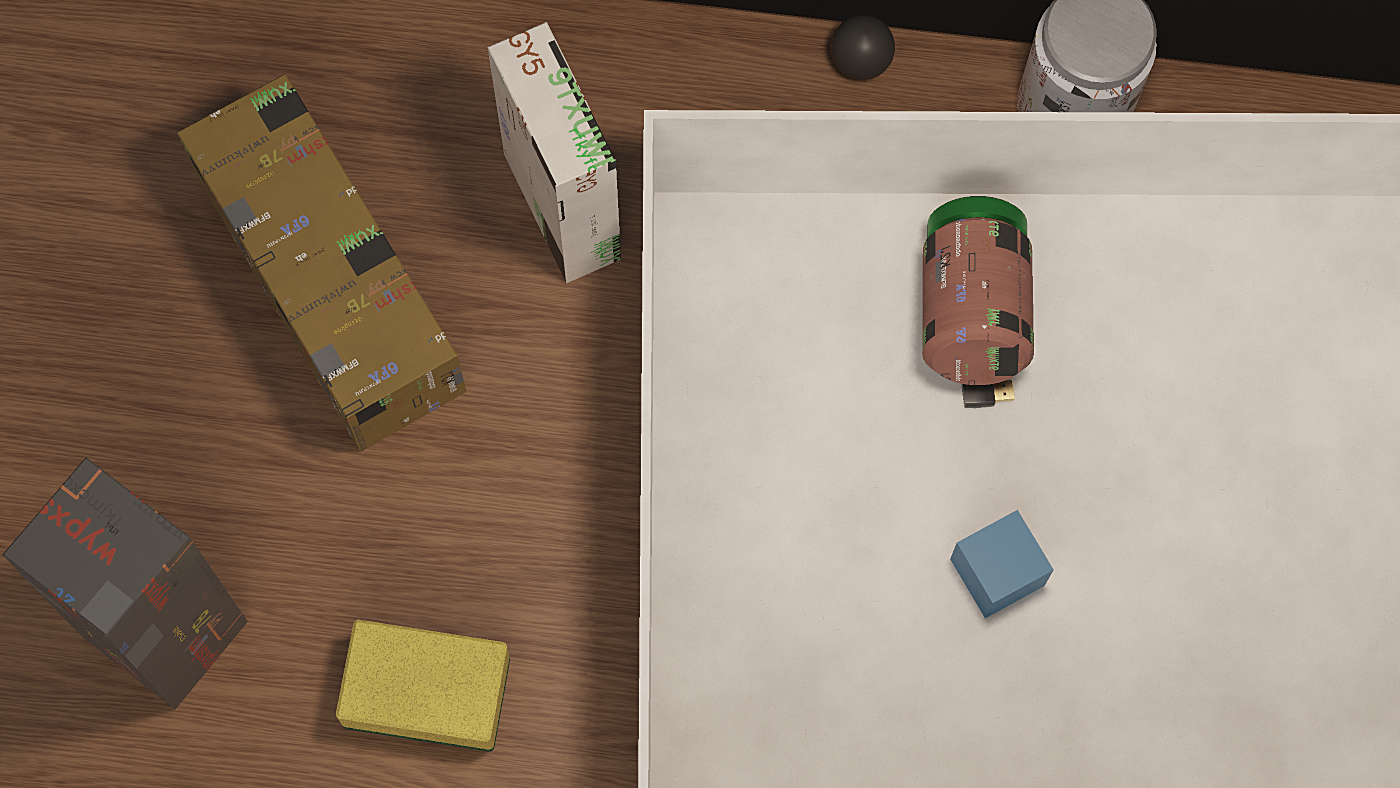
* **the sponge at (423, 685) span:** 0.1 m
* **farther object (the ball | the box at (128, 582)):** the ball
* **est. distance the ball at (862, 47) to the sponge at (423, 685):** 0.5 m
